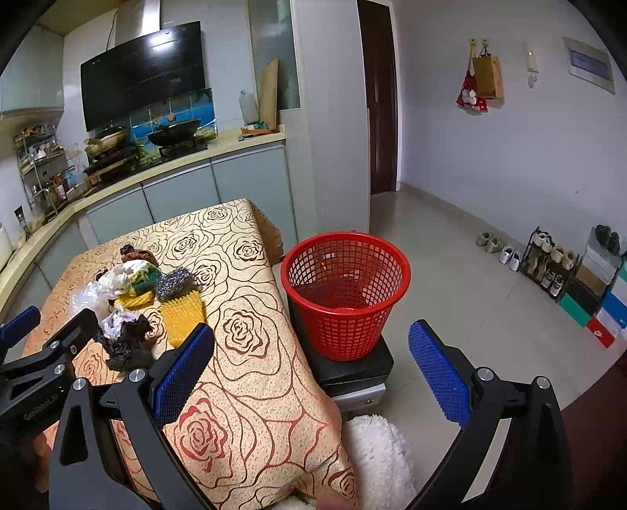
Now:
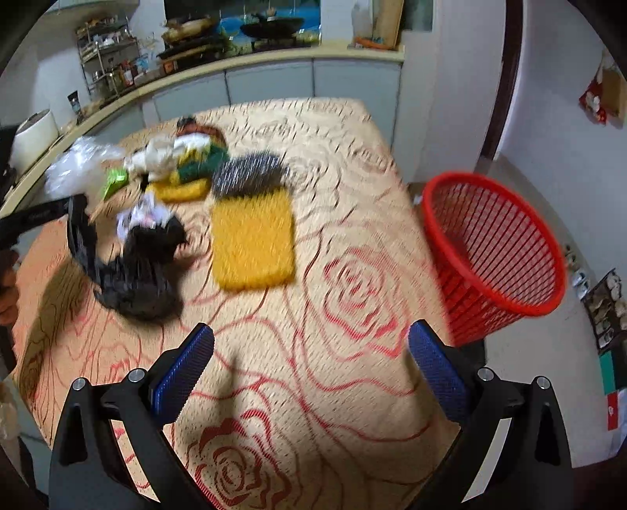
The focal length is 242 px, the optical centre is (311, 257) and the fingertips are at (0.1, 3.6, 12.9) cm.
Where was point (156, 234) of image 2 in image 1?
[135, 324]
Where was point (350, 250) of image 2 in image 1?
[236, 313]
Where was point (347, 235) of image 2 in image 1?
[233, 305]
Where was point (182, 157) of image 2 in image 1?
[133, 277]
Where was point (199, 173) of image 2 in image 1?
[146, 287]
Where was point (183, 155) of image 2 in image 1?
[133, 276]
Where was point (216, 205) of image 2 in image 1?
[161, 305]
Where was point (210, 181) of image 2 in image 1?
[154, 291]
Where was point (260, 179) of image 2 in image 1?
[181, 285]
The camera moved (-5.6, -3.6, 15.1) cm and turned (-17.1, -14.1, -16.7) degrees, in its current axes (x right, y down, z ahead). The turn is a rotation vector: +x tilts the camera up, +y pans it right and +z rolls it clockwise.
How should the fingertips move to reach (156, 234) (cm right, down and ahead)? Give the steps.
In image 1: (135, 324)
Lens distortion: too large to triangulate
Depth by eye ≈ 13.6 cm
Right of the camera ≈ -10.3 cm
Down from the camera ≈ -1.6 cm
Offset = (right, down, depth) - fingertips = (-10.3, -1.6, 13.6) - (0.1, 3.6, 12.9) = (-10.4, -5.2, 0.7) cm
Between the fingers? no
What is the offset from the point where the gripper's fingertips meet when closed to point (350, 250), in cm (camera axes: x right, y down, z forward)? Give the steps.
In image 1: (236, 313)
Lens distortion: too large to triangulate
Depth by eye ≈ 17.9 cm
Right of the camera = (x - centre x) · depth / focal length = (350 - 311) · 17.9 / 242 = 2.9 cm
Down from the camera = (y - centre y) · depth / focal length = (250 - 257) · 17.9 / 242 = -0.5 cm
Offset = (right, down, depth) - fingertips = (2.9, -0.5, 17.9) - (0.1, 3.6, 12.9) = (2.8, -4.1, 5.0) cm
Between the fingers? no
